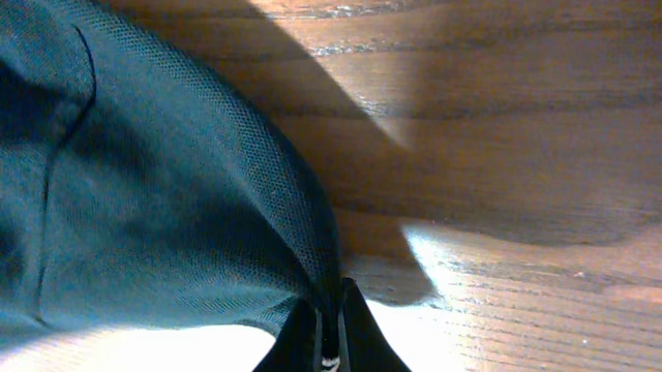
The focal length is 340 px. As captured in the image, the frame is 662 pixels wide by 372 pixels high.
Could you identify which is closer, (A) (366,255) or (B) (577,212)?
(B) (577,212)

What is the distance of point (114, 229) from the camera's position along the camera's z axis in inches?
4.90

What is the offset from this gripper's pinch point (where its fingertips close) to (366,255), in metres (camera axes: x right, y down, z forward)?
(0.013, -0.011, 0.019)

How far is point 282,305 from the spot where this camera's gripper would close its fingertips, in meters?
0.024

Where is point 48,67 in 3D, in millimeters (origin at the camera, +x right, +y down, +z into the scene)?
(-96, -40, 114)

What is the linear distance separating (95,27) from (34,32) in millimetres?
27

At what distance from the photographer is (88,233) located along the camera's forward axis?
0.128 meters

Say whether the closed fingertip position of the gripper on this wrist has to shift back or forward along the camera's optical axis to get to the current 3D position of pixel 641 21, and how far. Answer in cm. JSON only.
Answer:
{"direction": "back", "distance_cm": 2.1}

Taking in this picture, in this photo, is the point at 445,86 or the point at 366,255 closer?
the point at 445,86

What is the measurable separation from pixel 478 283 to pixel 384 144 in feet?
0.176

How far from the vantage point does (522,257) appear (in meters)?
0.099

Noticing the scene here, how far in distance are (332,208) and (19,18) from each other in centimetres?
12.3

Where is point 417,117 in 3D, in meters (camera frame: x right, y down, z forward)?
(0.025, -0.019, 0.094)

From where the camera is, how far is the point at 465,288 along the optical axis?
0.107m

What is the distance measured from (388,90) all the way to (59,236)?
5.41 inches

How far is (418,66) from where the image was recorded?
3.53 inches

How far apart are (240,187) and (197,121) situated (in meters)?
0.025

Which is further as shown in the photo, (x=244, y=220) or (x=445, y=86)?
(x=244, y=220)

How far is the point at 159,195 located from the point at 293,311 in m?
0.073

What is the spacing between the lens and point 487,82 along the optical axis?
8.7 centimetres

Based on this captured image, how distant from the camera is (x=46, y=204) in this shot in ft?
0.430

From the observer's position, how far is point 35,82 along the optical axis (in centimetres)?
11.8

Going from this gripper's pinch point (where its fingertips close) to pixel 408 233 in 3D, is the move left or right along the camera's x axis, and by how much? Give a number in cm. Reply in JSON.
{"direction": "right", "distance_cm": 2.6}

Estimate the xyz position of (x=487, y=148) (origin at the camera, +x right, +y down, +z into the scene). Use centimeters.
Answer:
(4.4, -1.0, 9.2)

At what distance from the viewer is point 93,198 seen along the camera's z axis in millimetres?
125
